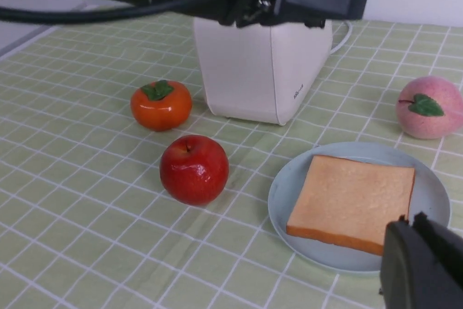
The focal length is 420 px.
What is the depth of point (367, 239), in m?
0.392
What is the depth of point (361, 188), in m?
0.437
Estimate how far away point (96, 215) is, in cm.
51.4
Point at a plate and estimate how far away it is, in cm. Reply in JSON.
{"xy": [346, 260], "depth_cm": 40.3}
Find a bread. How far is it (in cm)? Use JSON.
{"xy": [356, 193], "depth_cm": 43.2}
